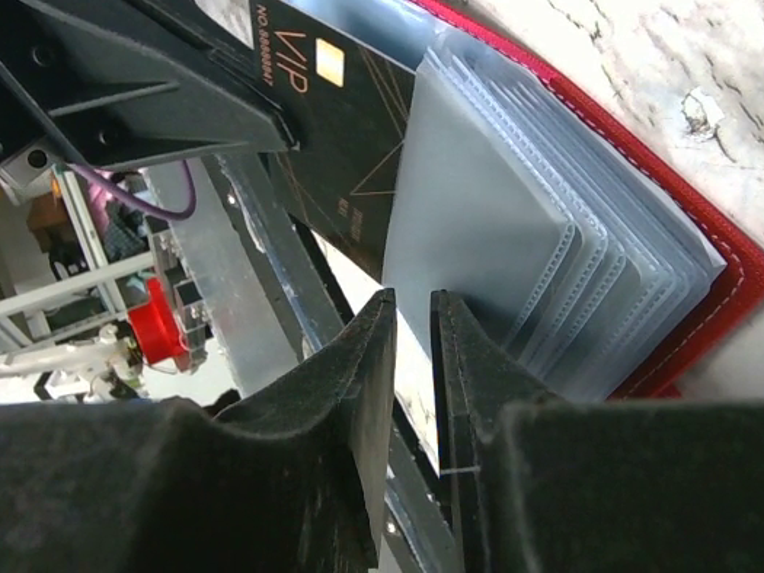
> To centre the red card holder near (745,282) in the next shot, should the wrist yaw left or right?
Right.
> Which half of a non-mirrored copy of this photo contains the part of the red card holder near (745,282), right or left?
Right.
